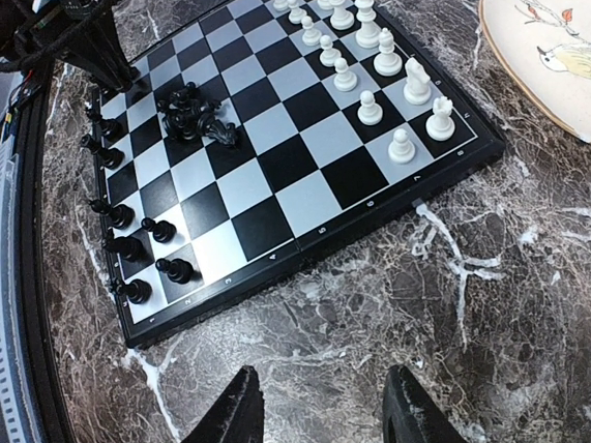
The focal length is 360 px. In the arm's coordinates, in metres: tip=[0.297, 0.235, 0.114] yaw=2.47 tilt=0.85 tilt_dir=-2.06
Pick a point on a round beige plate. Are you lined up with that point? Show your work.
Round beige plate: at (581, 46)
Where the gripper would land if lowered vertically: (360, 361)
Offset right in the picture ≈ 0.196 m
Offset up in the picture ≈ 0.211 m
Picture right, in the arm's axes = (cos(yaw), sin(yaw)) = (cos(2.47), sin(2.47)) = (-0.783, 0.622)
Picture up, in the arm's axes = (-sin(yaw), cos(yaw)) = (-0.622, -0.783)
Move = offset right · picture right + offset up · picture up = 0.196 · (-0.783, 0.622) + 0.211 · (-0.622, -0.783) = (-0.285, -0.043) m
Goal = tip + move = (0.297, 0.235) + (-0.285, -0.043) = (0.012, 0.192) m
Distance to move = √((-0.285)² + (-0.043)²) = 0.288 m
Lined up (within 0.02 m)? 0.288 ≥ 0.02, so no
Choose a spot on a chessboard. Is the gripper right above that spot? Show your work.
Chessboard: at (308, 181)
Where the gripper would land if lowered vertically: (360, 361)
Offset right in the picture ≈ -0.026 m
Offset up in the picture ≈ 0.107 m
Picture right, in the arm's axes = (cos(yaw), sin(yaw)) = (cos(2.47), sin(2.47)) = (-0.783, 0.622)
Picture up, in the arm's axes = (-sin(yaw), cos(yaw)) = (-0.622, -0.783)
Move = offset right · picture right + offset up · picture up = -0.026 · (-0.783, 0.622) + 0.107 · (-0.622, -0.783) = (-0.046, -0.100) m
Goal = tip + move = (0.297, 0.235) + (-0.046, -0.100) = (0.251, 0.135) m
Distance to move = √((-0.046)² + (-0.100)²) = 0.110 m
Lined up (within 0.02 m)? 0.110 ≥ 0.02, so no
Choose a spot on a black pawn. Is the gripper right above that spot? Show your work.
Black pawn: at (178, 269)
Where the gripper would land if lowered vertically: (360, 361)
Offset right in the picture ≈ -0.109 m
Offset up in the picture ≈ 0.053 m
Picture right, in the arm's axes = (cos(yaw), sin(yaw)) = (cos(2.47), sin(2.47)) = (-0.783, 0.622)
Picture up, in the arm's axes = (-sin(yaw), cos(yaw)) = (-0.622, -0.783)
Move = offset right · picture right + offset up · picture up = -0.109 · (-0.783, 0.622) + 0.053 · (-0.622, -0.783) = (0.052, -0.109) m
Goal = tip + move = (0.297, 0.235) + (0.052, -0.109) = (0.349, 0.126) m
Distance to move = √(0.052² + (-0.109)²) = 0.121 m
Lined up (within 0.02 m)? 0.121 ≥ 0.02, so no
